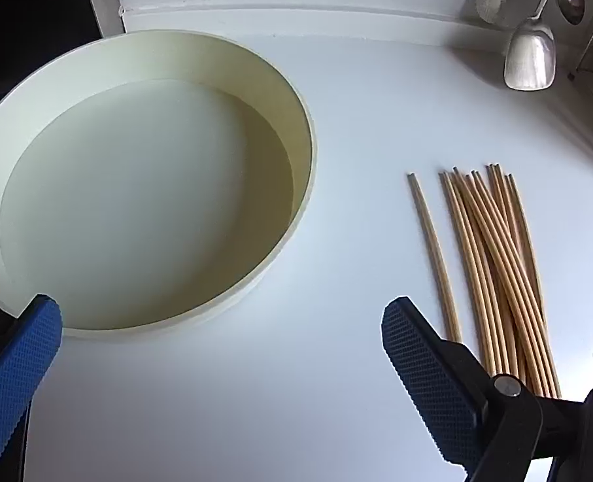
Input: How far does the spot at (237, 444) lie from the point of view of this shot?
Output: 254 millimeters
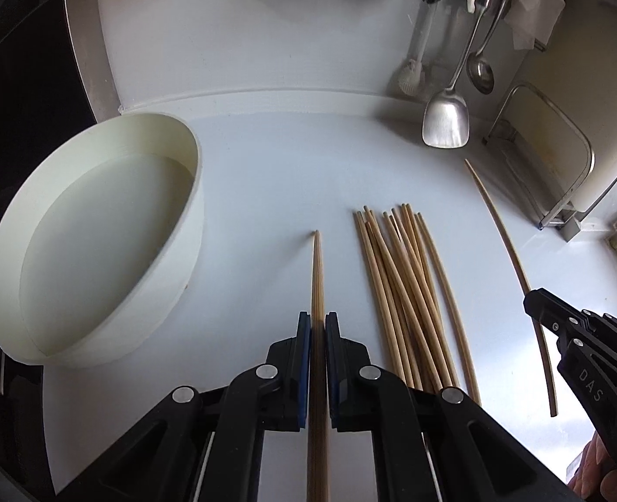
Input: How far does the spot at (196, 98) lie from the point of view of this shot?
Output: 344 millimeters
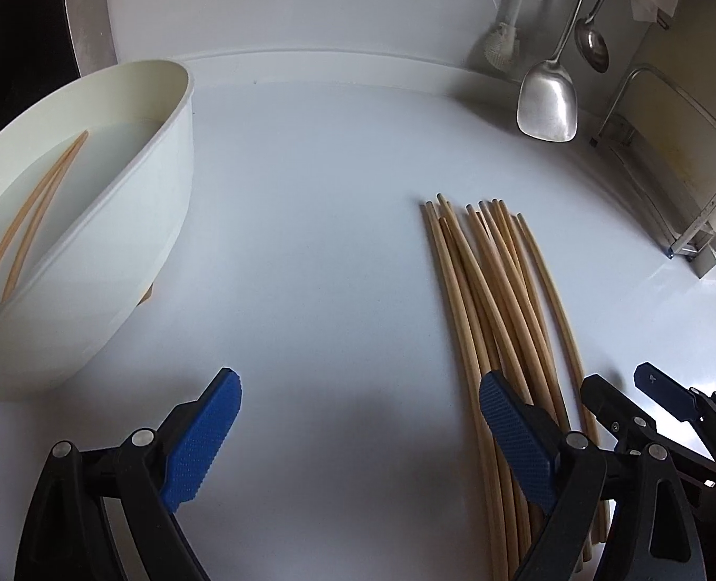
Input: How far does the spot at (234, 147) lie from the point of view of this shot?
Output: 236 millimeters
